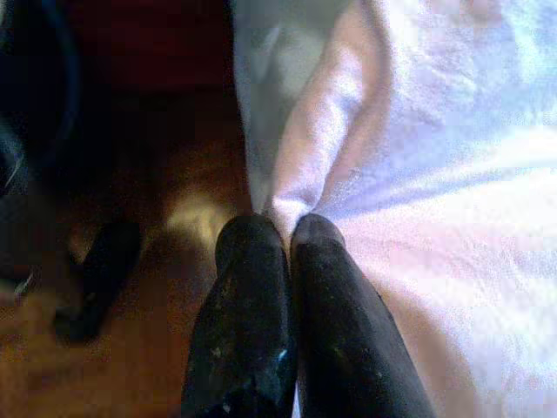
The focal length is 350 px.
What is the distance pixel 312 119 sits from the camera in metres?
0.09

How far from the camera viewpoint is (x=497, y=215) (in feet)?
0.35

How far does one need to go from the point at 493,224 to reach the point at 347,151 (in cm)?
5.5

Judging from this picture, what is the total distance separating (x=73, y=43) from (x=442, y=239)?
387 mm

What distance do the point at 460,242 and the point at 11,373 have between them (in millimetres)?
639

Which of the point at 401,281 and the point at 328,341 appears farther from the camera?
the point at 401,281

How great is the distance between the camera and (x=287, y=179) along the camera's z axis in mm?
88

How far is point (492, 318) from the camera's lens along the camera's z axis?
0.309 feet

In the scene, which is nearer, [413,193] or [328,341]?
[328,341]

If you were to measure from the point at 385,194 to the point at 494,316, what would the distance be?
0.145 ft

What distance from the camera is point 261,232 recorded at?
0.254 ft

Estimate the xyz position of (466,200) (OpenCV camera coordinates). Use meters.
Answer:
(0.058, -0.001, 0.107)

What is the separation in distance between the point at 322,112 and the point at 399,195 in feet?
0.12

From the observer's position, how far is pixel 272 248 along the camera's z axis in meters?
0.07

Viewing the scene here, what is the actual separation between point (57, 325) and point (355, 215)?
0.54 metres

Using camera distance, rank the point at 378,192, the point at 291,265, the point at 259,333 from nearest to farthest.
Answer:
1. the point at 259,333
2. the point at 291,265
3. the point at 378,192

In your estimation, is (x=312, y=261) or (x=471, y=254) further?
(x=471, y=254)

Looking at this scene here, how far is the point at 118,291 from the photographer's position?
1.741 ft

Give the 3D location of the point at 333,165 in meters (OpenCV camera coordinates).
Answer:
(0.015, -0.010, 0.092)

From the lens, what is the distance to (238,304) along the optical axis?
0.191 ft

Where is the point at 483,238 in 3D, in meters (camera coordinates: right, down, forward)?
(0.063, 0.010, 0.106)

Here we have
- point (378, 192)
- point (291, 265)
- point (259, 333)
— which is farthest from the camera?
point (378, 192)

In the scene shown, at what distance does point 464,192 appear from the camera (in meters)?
0.11
